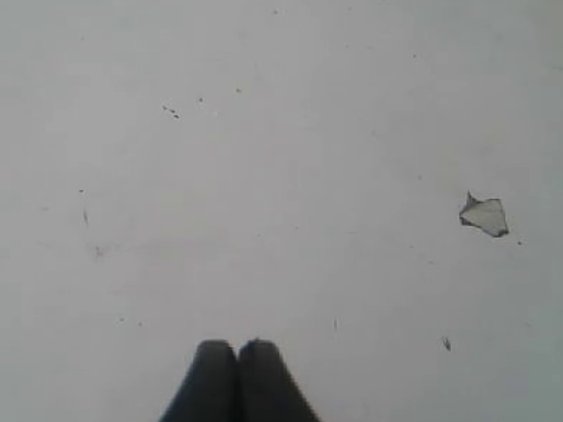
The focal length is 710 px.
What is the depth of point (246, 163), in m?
0.29
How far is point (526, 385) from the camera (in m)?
0.25
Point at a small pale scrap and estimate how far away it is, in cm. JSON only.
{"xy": [483, 215], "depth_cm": 29.6}
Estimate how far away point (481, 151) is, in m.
0.32
